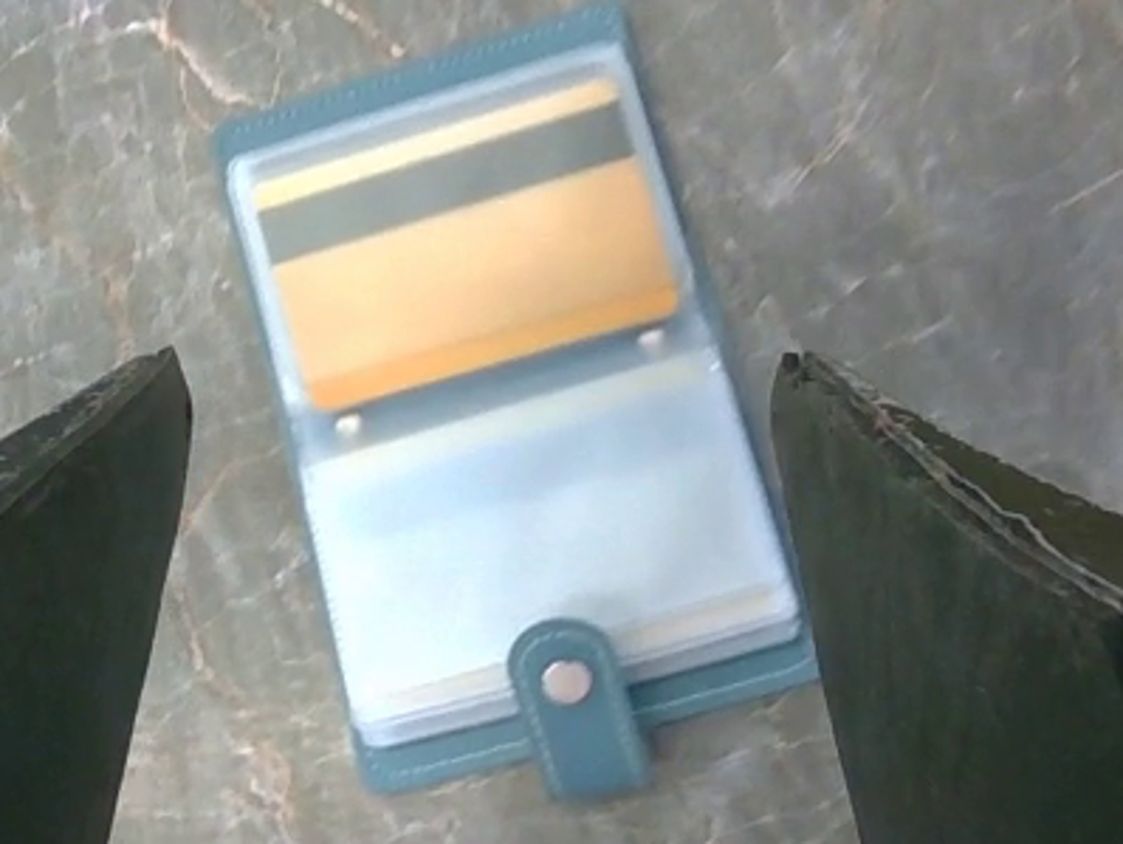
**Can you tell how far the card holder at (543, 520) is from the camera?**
about 10.2 inches

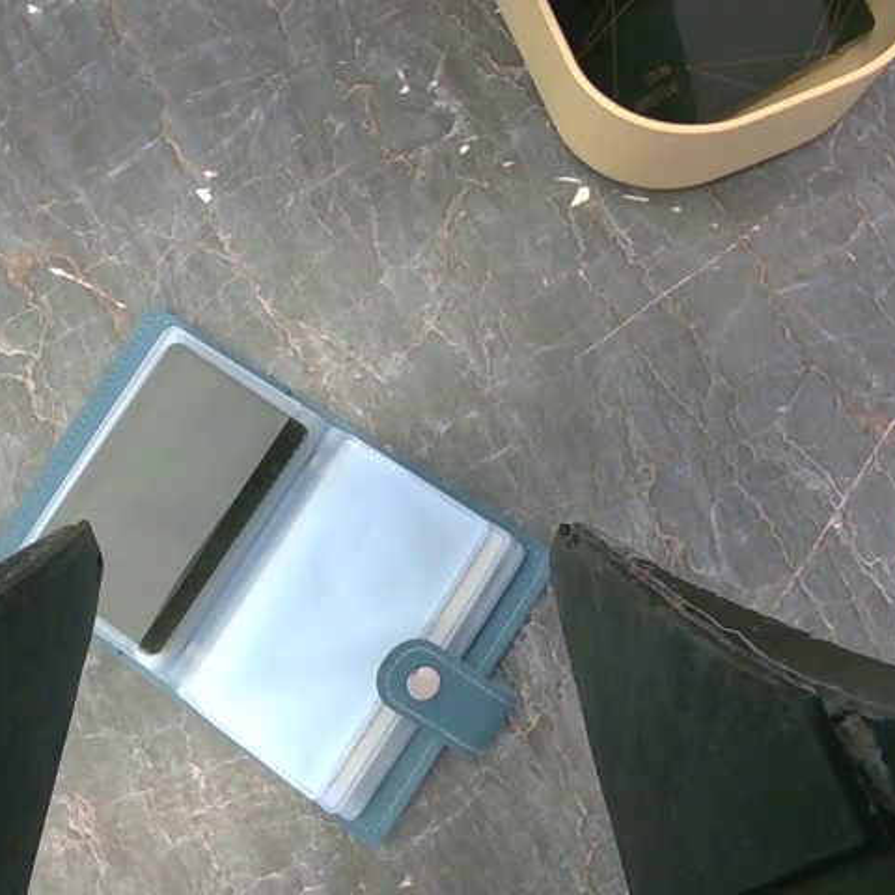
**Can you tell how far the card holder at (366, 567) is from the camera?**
about 9.5 inches

